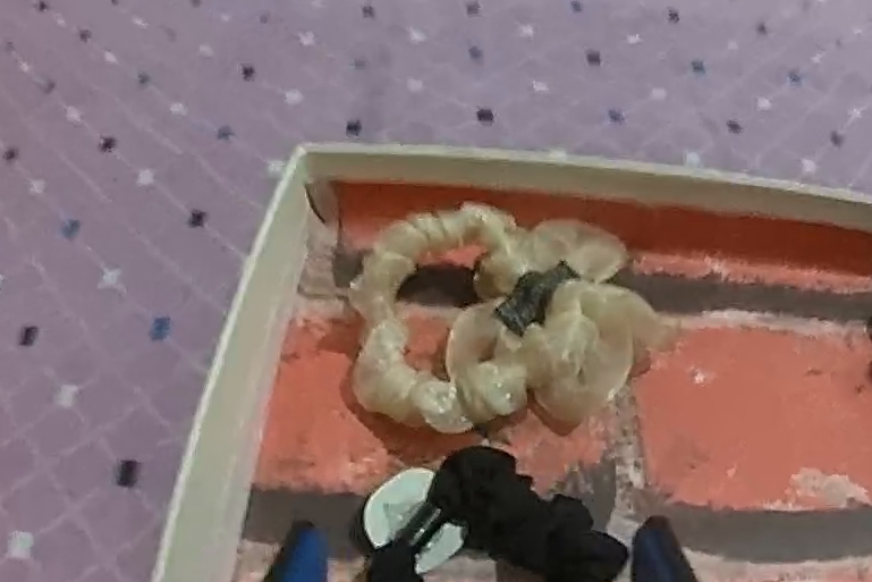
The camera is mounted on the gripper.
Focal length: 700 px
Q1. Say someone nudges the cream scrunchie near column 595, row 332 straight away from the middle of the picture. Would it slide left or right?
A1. right

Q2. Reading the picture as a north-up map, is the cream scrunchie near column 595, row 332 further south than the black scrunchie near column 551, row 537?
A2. no

